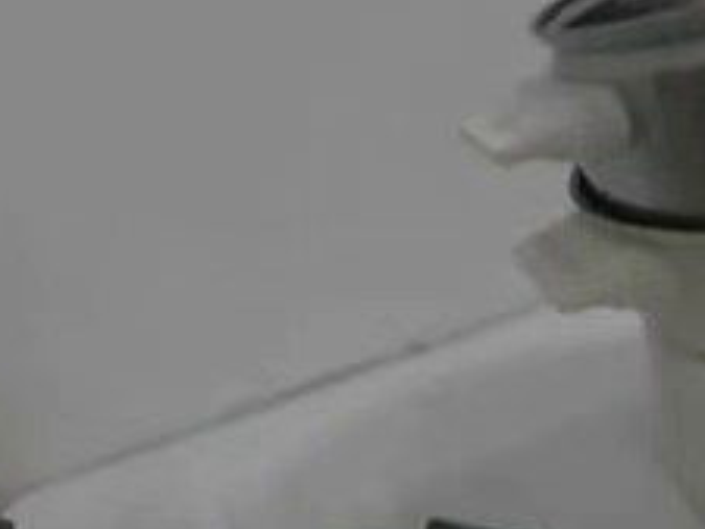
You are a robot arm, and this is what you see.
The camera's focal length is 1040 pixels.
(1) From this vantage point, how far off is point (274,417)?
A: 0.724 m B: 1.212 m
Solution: A
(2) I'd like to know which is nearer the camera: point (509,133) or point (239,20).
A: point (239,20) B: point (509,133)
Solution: B
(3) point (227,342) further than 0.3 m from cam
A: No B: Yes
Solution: B
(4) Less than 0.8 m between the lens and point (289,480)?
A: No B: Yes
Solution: B
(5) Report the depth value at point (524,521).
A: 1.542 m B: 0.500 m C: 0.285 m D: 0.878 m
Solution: B
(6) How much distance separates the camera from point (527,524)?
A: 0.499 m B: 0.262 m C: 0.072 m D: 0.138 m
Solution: A
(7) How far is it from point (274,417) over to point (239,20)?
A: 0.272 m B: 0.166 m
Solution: A
